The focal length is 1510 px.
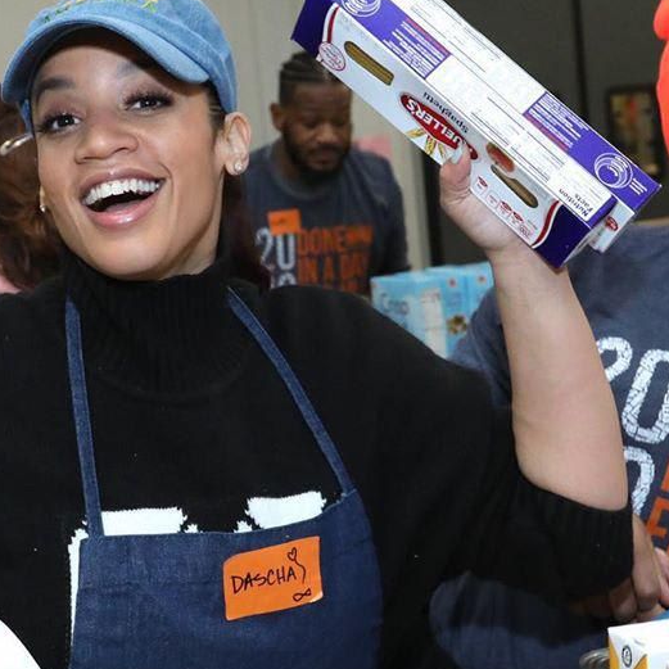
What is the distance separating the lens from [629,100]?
8.11 meters

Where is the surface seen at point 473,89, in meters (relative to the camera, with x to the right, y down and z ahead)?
(0.11, -0.20, 1.23)

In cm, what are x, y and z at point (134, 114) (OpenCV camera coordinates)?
(-18, -20, 135)

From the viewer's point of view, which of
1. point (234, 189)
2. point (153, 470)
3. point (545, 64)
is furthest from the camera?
point (545, 64)

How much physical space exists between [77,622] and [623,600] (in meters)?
0.61

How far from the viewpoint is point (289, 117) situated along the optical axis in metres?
4.78

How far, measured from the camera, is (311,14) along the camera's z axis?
1.27 m

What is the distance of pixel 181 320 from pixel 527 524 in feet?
1.27

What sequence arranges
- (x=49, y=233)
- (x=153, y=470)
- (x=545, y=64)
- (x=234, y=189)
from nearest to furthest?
(x=153, y=470) < (x=234, y=189) < (x=49, y=233) < (x=545, y=64)

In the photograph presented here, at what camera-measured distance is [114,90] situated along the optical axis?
1338mm

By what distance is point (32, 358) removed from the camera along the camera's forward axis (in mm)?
1332

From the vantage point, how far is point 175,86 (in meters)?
1.37

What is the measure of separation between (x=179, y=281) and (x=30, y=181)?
79 cm

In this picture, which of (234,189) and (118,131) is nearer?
(118,131)

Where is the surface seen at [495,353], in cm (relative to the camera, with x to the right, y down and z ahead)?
(19, 2, 182)

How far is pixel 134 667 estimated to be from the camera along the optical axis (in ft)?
4.06

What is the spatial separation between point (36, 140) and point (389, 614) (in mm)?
556

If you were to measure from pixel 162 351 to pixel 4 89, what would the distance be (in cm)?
29

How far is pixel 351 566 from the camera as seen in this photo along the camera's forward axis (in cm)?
134

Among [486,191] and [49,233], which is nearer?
[486,191]

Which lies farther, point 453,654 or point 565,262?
point 453,654

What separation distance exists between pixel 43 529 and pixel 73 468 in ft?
0.19

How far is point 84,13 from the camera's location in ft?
4.21
